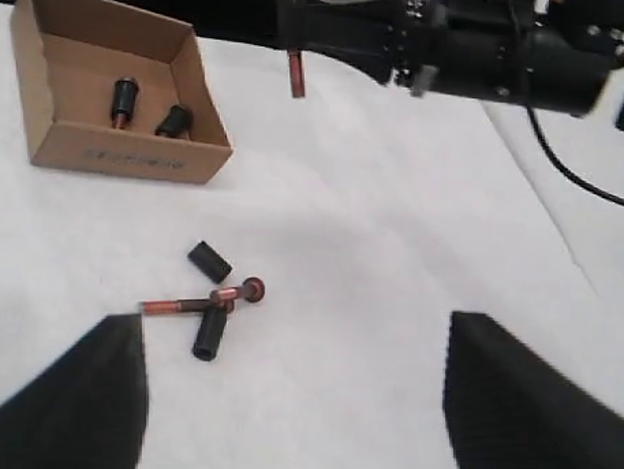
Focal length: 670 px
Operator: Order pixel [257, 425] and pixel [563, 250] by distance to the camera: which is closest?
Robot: pixel [257, 425]
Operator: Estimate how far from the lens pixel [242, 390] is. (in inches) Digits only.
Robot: 20.3
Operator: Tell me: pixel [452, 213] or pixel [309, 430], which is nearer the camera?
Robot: pixel [309, 430]
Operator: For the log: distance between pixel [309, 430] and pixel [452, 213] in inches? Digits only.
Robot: 15.1
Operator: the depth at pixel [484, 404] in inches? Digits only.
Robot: 4.0
